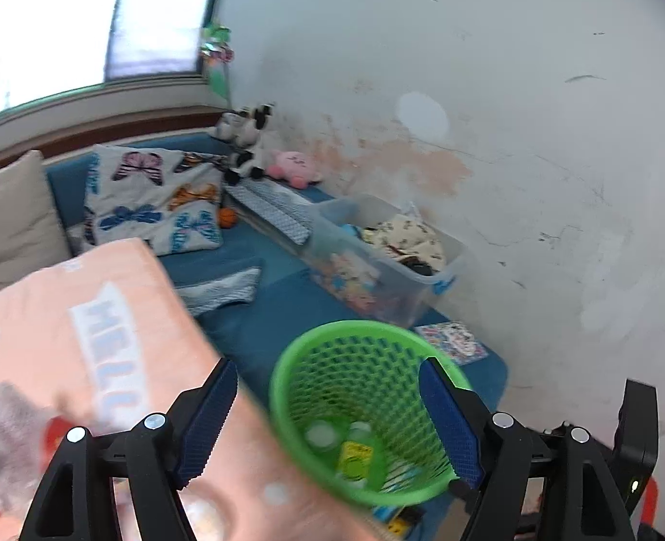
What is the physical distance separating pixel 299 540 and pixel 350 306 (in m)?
0.73

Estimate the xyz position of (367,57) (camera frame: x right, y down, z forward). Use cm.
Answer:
(13.1, -76.8, 86.4)

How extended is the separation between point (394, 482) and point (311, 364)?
0.934 feet

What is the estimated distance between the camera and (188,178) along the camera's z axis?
1.06 m

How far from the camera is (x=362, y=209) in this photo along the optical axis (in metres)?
1.09

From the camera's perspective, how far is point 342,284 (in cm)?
88.6

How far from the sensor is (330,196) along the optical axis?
1.19m

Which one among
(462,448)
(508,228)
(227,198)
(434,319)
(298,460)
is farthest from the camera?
(227,198)

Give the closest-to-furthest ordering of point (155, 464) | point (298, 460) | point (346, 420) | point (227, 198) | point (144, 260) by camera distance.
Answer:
point (155, 464) → point (298, 460) → point (144, 260) → point (346, 420) → point (227, 198)

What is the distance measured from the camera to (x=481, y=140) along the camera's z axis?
0.73 metres

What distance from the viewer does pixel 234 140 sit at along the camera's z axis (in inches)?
48.36

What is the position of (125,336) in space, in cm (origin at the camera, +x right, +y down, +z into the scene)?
(-27.3, 8.5, 31.7)

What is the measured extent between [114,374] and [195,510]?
18.9 centimetres

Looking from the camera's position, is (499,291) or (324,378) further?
(499,291)

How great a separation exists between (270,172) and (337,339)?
0.94m

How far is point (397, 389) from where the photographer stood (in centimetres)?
46.2

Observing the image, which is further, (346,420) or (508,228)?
(508,228)

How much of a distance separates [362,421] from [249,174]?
3.428ft

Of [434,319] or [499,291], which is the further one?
[434,319]

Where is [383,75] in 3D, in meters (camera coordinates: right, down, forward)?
(0.178, -0.676, 0.857)

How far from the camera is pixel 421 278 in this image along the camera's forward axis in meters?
0.67

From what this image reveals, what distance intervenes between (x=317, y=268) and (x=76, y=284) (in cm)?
70.1

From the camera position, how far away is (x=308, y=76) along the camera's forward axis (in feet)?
3.49
